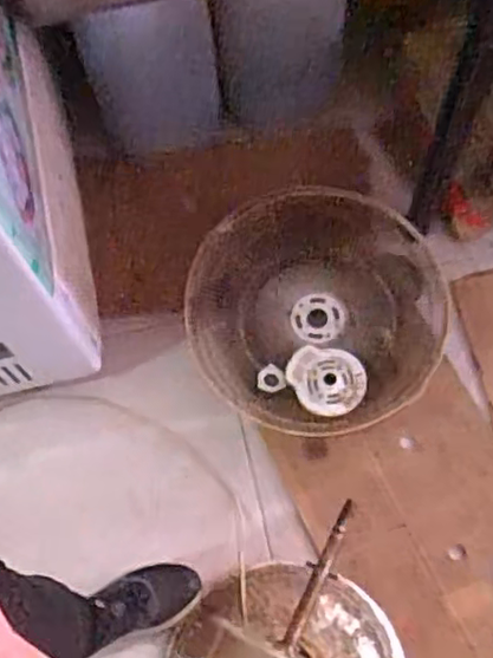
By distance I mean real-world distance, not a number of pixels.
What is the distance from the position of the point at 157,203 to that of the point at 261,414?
56.0 cm

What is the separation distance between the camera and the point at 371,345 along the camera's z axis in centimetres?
132.6

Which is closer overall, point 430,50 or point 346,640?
point 346,640

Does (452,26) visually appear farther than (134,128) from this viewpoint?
No

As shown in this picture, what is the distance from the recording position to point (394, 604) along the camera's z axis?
48.58 inches

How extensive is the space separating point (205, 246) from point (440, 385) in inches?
19.04

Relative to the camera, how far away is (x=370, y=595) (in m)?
1.221

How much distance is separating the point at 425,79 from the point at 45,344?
0.767m

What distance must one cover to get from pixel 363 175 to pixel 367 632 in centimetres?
83.1

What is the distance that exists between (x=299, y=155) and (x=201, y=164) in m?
0.193

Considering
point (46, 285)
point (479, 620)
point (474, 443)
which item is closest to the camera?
point (46, 285)

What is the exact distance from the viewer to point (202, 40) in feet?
4.283

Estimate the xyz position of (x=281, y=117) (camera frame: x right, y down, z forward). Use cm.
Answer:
(6.6, -38.8, 145.9)

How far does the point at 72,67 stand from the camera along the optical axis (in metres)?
1.374

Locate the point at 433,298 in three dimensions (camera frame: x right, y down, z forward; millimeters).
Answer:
(328, -53, 1359)

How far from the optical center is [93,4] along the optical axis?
4.021 feet

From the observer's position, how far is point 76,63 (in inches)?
53.73

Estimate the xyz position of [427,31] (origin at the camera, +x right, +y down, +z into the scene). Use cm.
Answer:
(28.9, -47.3, 126.3)

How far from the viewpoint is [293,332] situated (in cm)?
135.1

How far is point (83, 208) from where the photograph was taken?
5.252 feet

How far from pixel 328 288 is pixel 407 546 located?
1.506 feet

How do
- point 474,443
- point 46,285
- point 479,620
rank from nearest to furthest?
point 46,285 → point 479,620 → point 474,443

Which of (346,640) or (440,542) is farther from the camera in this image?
(440,542)
